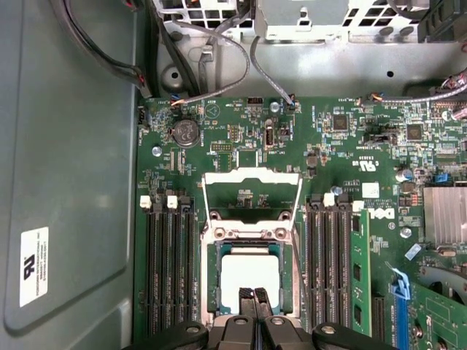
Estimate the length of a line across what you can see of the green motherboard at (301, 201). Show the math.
Physical size ≈ 17.3 cm
Edges: (300, 319), (303, 98)
Apparent size = √((303 - 300)² + (319 - 98)²) = 221 px
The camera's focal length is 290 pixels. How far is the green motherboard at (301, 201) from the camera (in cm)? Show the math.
Distance = focal length × physical size / apparent size = 290 × 17.3 / 221 = 22.7 cm
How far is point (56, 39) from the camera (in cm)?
13.6
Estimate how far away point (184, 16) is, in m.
0.228
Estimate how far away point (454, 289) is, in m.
0.167
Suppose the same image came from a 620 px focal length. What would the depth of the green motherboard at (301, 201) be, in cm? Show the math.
Distance = focal length × physical size / apparent size = 620 × 17.3 / 221 = 48.5 cm
